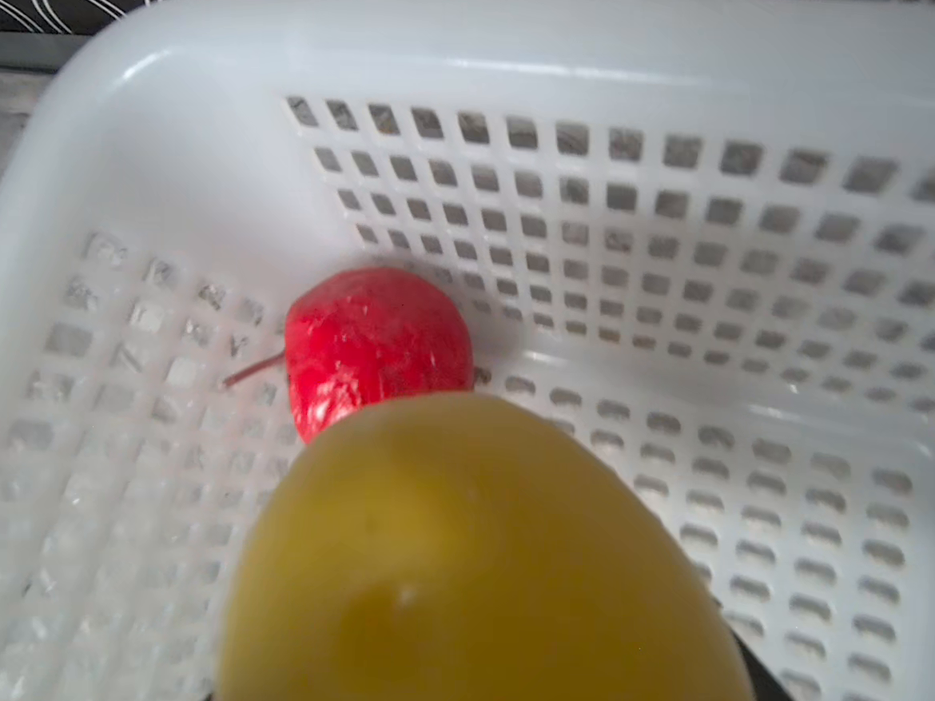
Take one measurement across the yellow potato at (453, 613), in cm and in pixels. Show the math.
Physical size ≈ 6.5 cm
Edge pixels: (227, 613), (719, 613)
Apparent size = 719 − 227 = 492 px
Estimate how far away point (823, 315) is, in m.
0.126
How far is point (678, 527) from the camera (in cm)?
16.3
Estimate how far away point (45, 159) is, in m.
0.117
